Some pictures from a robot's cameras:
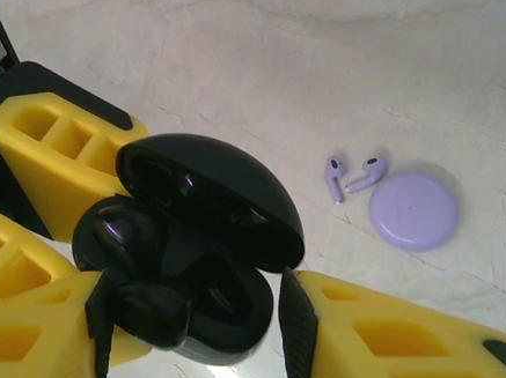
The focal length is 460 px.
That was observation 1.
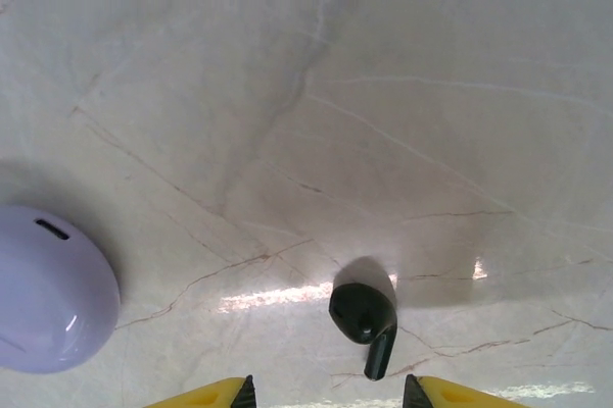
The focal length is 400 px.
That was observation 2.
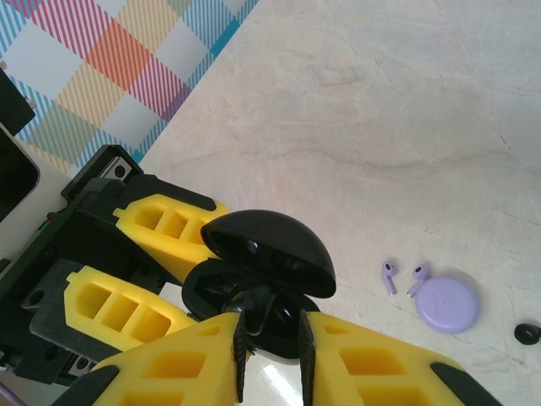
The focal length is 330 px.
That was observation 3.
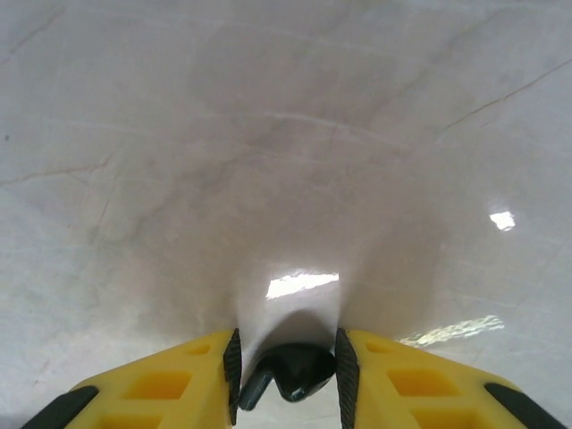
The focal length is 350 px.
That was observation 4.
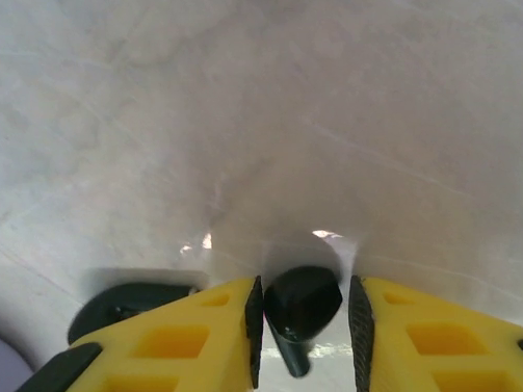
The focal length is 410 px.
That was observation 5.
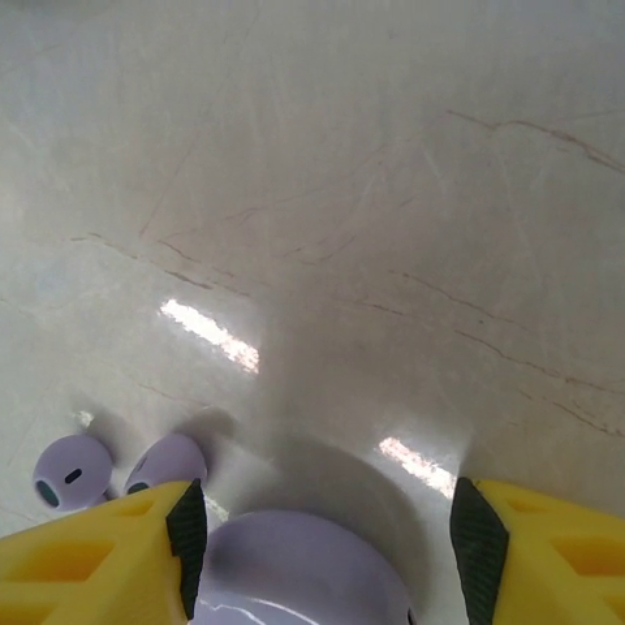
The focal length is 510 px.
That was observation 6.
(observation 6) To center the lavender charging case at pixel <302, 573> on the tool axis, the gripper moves 0.2 inches to the left and 0.2 inches down.
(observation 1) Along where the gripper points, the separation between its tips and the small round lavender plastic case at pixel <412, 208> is 6.1 inches.
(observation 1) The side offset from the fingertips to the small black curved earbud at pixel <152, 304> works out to 0.3 inches to the left.
